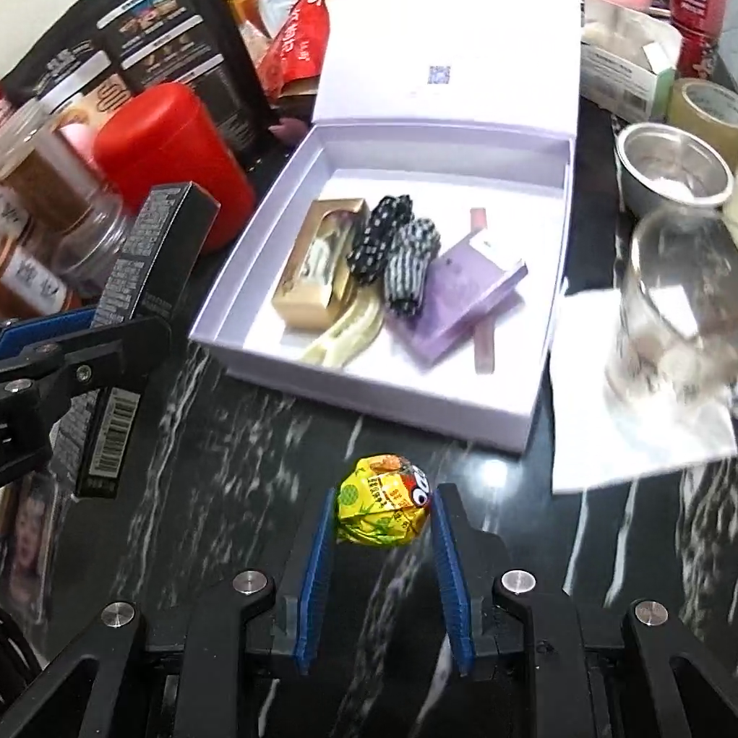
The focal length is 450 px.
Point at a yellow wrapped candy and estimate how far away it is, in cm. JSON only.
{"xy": [384, 509], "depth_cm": 11.0}
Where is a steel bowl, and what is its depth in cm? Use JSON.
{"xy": [672, 175], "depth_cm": 29.1}
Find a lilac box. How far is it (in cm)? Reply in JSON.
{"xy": [376, 396], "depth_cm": 25.1}
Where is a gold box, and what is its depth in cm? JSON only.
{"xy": [314, 276], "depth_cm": 29.1}
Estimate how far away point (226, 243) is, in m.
0.382
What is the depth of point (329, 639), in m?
0.235
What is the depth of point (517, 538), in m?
0.235
